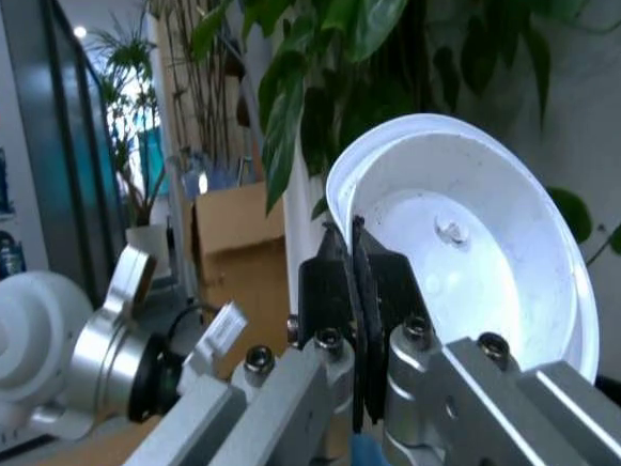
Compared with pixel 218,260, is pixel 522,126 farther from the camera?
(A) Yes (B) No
(B)
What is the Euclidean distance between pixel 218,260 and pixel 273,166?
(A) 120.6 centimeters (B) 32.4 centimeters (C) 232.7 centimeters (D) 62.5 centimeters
(D)
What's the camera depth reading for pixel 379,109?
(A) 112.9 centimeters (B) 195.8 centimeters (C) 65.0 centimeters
(C)
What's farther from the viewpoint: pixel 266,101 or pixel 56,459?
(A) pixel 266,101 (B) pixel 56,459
(B)
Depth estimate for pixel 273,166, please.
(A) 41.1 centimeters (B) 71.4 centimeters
(B)
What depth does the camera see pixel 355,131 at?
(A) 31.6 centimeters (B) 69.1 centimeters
(B)
